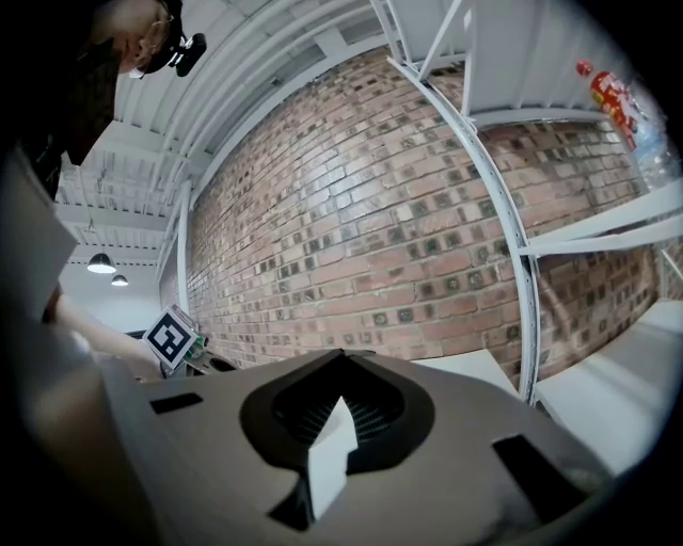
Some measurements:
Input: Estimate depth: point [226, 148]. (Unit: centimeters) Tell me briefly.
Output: From the viewpoint of this photo, point [226, 148] is 108.5 centimetres away.
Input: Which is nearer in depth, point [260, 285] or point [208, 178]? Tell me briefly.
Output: Out of point [260, 285] and point [208, 178], closest to the camera is point [260, 285].
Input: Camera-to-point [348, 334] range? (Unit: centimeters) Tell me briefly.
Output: Relative to the camera, point [348, 334] sits at a depth of 54.4 centimetres.
